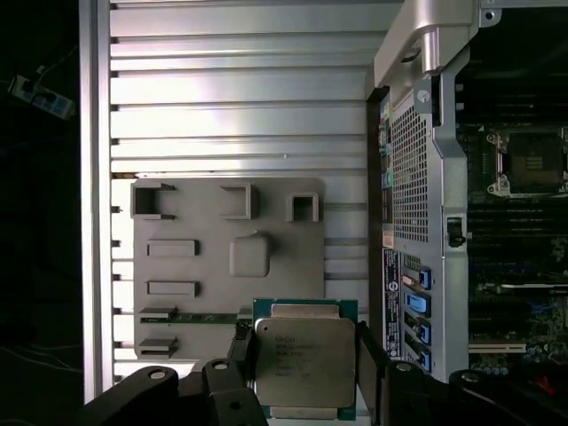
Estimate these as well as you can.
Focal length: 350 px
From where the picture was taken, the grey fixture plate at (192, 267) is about 40.1 cm away.
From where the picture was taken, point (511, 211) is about 37.8 cm away.
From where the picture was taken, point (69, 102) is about 122.6 cm away.
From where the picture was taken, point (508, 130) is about 37.7 cm away.
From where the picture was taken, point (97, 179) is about 41.3 cm away.
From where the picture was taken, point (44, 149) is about 122.9 cm away.
